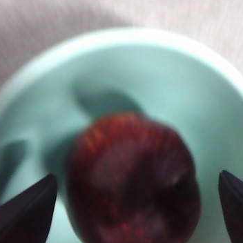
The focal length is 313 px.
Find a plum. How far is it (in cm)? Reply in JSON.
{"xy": [133, 196], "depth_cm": 10.4}
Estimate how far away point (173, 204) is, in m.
0.108
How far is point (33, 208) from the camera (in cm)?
9.9
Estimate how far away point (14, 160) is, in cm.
14.2
